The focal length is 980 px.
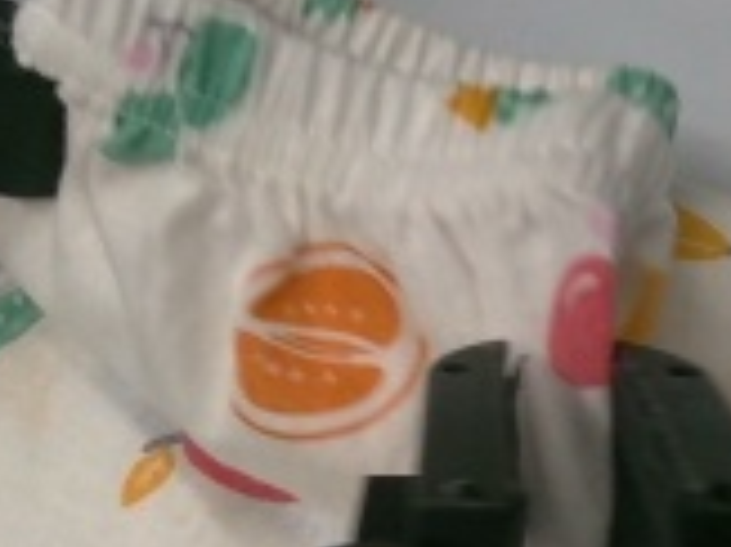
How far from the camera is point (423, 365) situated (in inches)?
4.93

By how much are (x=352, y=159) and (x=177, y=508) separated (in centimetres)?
6.0

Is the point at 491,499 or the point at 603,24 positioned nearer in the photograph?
the point at 491,499

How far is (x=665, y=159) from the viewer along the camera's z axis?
0.119 metres

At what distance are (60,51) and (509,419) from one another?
3.58 inches

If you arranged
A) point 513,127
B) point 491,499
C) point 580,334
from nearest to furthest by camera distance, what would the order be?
point 491,499 < point 580,334 < point 513,127

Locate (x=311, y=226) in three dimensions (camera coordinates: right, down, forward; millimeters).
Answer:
(-7, -6, 140)

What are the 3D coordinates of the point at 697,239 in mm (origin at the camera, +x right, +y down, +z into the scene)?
(44, -4, 126)

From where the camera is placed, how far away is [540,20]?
19.5 centimetres

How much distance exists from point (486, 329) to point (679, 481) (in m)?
0.048

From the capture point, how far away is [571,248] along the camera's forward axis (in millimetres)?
109

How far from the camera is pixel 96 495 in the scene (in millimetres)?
165

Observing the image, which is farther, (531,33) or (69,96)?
(531,33)

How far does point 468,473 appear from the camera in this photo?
7.6 centimetres

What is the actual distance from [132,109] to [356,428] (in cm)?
5.7

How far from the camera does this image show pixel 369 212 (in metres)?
0.137

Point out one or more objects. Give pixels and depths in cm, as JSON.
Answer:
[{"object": "small white fruit-printed cotton garment", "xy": [365, 329], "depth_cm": 13.1}]

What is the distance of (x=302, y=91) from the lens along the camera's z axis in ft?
0.468
